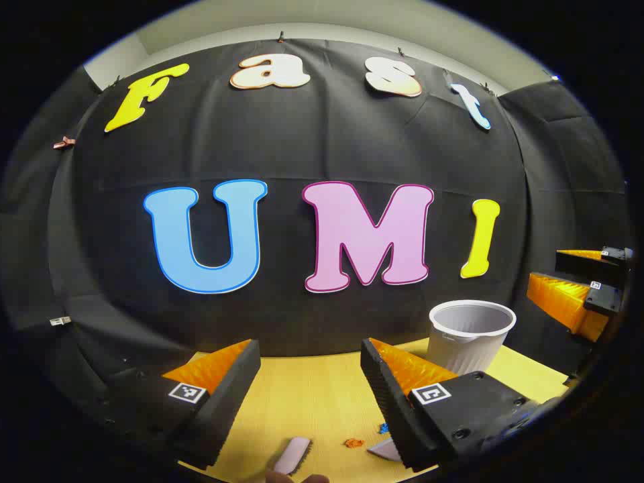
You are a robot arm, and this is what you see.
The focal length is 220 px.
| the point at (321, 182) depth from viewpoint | 50.1 centimetres |
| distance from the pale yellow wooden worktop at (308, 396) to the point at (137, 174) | 82.5 centimetres |
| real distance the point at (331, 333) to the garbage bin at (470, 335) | 39.9 centimetres |
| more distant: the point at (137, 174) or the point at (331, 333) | The point at (331, 333) |
